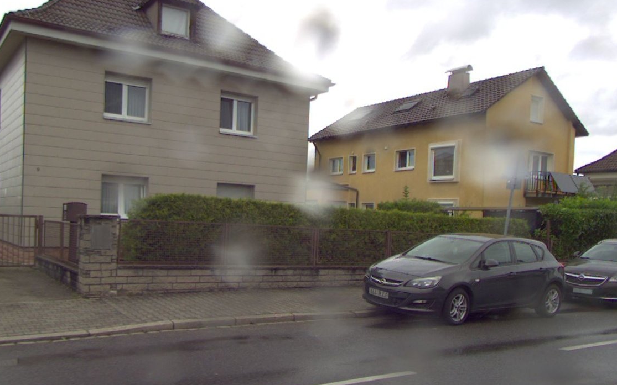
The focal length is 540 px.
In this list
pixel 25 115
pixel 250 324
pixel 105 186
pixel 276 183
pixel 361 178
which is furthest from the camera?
pixel 361 178

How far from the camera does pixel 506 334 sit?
8629mm

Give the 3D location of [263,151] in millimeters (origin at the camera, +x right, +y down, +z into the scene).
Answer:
(-1572, -1338, 18646)

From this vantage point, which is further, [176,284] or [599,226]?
[599,226]

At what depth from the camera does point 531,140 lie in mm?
30338

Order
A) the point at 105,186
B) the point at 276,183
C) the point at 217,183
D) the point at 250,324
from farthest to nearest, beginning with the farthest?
the point at 276,183, the point at 217,183, the point at 105,186, the point at 250,324

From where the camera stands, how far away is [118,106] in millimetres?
15609

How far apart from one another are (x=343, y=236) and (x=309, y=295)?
297 centimetres

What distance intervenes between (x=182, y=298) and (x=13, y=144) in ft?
27.6

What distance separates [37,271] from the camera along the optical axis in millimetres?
11577

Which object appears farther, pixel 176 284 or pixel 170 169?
pixel 170 169

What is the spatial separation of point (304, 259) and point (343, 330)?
3.59m

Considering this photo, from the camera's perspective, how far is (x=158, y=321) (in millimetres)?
7630

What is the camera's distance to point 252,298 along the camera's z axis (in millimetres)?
9989

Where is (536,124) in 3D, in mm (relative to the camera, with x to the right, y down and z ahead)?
(11567, -3340, 30552)

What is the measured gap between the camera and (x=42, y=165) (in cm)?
1407

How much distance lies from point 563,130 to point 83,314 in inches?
1185

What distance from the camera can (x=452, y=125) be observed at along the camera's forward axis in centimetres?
2861

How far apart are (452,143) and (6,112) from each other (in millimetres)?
20479

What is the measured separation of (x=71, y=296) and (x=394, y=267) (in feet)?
18.6

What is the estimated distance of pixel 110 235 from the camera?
9383 millimetres

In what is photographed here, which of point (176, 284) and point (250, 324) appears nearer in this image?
point (250, 324)

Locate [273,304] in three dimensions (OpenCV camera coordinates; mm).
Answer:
(-630, 1918, 9601)
